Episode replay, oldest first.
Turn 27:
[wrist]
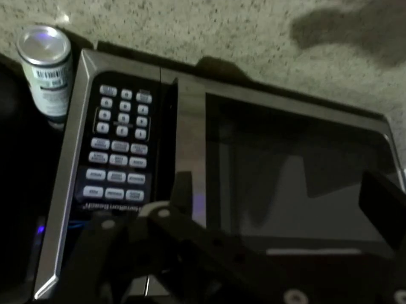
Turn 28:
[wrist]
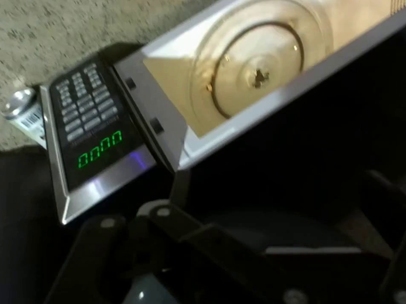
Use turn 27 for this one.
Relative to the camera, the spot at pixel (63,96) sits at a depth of 15.9 inches.
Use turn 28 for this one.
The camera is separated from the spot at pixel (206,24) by 17.4 inches.
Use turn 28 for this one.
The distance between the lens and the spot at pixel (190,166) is 10.6 inches.
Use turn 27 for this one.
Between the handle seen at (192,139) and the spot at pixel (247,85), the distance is 7.2 inches.
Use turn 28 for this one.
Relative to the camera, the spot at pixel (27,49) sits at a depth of 16.4 inches.
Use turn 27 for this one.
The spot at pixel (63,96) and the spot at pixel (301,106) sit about 12.5 inches from each other.
